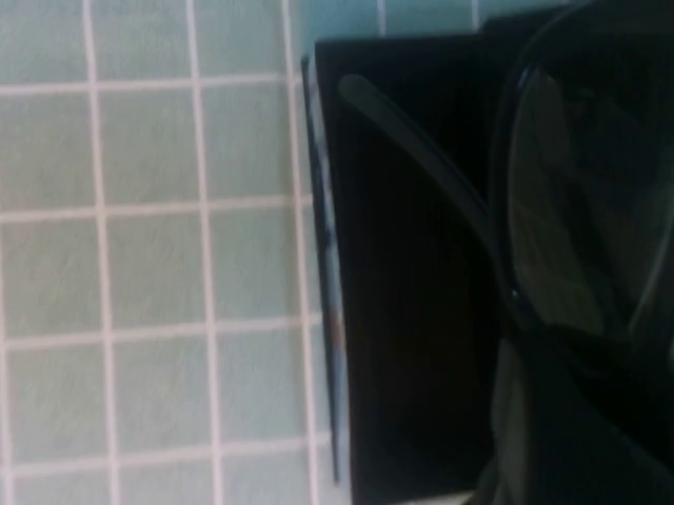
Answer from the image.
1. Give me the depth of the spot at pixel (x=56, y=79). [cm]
Approximately 27.9 cm.
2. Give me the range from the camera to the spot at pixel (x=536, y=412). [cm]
Approximately 8.1 cm.
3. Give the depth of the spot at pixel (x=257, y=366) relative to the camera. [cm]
Approximately 28.5 cm.
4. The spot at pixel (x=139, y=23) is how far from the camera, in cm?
Approximately 28.6 cm.
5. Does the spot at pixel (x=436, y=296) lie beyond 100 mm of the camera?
Yep.
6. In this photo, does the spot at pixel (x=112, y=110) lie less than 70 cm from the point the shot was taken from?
Yep.
